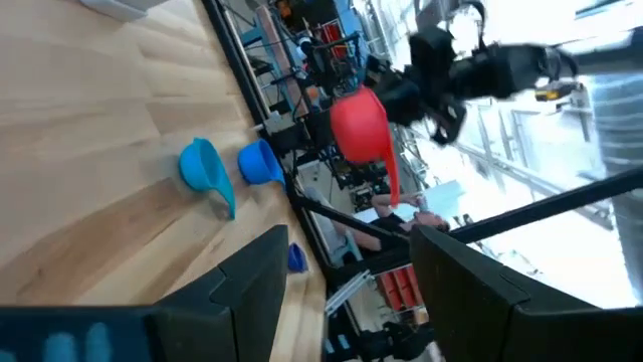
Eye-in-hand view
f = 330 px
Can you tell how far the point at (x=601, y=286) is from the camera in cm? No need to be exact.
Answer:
292
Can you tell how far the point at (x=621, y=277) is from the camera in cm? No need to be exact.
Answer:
254
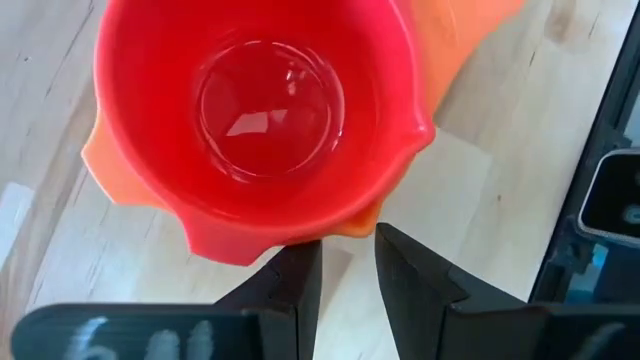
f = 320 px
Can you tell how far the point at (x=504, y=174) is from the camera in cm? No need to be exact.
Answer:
16
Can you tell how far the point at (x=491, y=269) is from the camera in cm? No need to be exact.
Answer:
16
